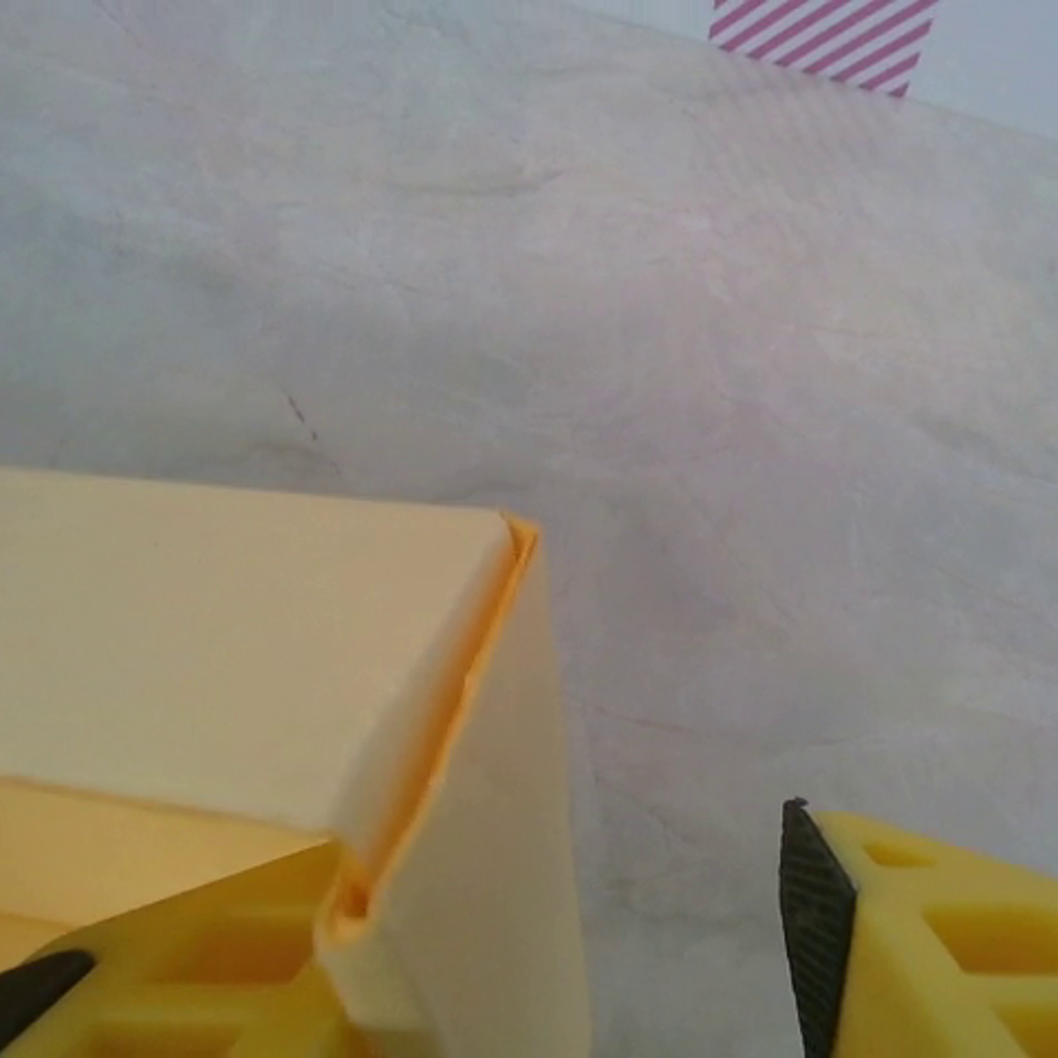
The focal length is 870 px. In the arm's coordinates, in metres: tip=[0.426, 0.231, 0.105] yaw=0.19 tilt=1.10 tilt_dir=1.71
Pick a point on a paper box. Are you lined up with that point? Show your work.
Paper box: at (184, 640)
Spot straight below the gripper: (580, 994)
Gap right in the picture ~ -0.038 m
Gap up in the picture ~ 0.006 m
Picture right, in the arm's axes = (cos(yaw), sin(yaw)) = (cos(0.19), sin(0.19)) = (0.982, 0.189)
Picture up, in the arm's axes = (-sin(yaw), cos(yaw)) = (-0.189, 0.982)
Move = gap right * picture right + gap up * picture up = -0.038 * (0.982, 0.189) + 0.006 * (-0.189, 0.982) = (-0.038, -0.001) m
Goal = tip + move = (0.426, 0.231) + (-0.038, -0.001) = (0.388, 0.230) m
Distance to move = sqrt((-0.038)**2 + (-0.001)**2) = 0.038 m
Lined up (within 0.02 m)? 0.038 >= 0.02, so no
